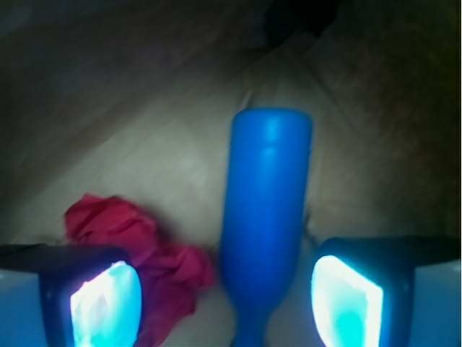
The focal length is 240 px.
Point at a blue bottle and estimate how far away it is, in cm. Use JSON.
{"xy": [270, 137], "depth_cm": 8.6}
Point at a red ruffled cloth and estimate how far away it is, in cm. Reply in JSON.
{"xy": [174, 270], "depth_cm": 8.8}
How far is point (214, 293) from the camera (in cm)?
10.8
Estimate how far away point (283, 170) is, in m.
0.087
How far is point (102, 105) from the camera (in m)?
0.106
